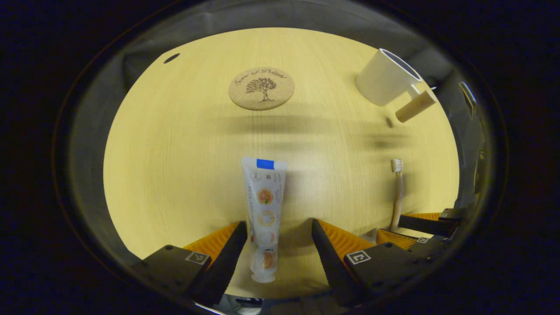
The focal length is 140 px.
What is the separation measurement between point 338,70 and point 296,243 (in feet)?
1.06

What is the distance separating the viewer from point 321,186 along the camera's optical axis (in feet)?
0.49

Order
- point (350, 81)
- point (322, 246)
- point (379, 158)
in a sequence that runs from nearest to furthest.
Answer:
point (322, 246)
point (379, 158)
point (350, 81)

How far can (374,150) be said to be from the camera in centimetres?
16.5

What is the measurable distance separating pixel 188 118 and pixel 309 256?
0.26 metres

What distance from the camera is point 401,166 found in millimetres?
158

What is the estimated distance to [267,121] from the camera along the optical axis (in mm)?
160

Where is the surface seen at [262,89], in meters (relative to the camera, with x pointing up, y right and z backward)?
(0.115, -0.027, -0.170)

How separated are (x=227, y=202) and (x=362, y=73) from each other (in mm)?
295

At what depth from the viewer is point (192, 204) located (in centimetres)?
13.4

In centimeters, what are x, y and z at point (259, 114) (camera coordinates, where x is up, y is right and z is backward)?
(6.6, -2.7, -16.1)

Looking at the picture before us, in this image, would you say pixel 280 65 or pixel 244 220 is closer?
pixel 244 220

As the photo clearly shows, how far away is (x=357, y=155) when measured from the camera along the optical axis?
16.1 cm

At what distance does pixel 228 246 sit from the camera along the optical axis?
87 millimetres

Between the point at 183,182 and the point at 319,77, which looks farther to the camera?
the point at 319,77

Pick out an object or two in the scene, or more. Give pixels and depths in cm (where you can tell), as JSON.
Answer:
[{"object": "toothbrush", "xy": [397, 192], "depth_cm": 15.5}, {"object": "pale wooden desktop", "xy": [183, 144], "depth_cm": 14.6}, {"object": "white toothpaste tube", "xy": [264, 210]}, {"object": "round cork coaster", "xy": [262, 88], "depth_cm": 17.0}]

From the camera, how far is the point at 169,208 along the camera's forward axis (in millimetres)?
128

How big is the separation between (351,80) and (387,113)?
0.09 meters
